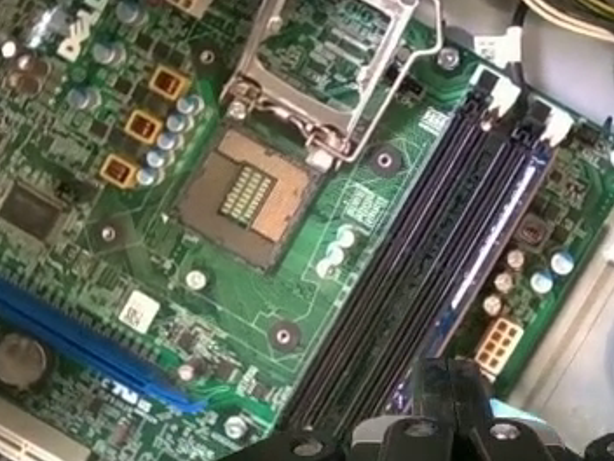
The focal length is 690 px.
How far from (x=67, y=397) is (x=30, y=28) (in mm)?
139

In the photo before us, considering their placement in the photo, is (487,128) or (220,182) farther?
(220,182)

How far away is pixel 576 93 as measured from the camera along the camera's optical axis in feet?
0.806

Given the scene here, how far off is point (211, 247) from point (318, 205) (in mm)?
43

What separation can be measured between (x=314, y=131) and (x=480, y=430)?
0.486ft

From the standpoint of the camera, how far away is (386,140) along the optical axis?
24.9 cm

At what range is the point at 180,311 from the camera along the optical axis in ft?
0.884

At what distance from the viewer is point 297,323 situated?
263mm

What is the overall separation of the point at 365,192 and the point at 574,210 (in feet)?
0.253

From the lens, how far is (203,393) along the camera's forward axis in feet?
0.892

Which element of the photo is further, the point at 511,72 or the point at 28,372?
the point at 28,372

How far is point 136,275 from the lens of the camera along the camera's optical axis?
0.270 meters

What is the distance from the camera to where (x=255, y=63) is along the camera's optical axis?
24.4cm

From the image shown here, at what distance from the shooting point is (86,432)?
28.1 cm

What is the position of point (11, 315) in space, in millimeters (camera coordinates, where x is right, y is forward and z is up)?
(-107, 270, -30)

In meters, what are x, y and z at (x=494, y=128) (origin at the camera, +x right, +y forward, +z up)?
(0.066, 0.237, 0.036)
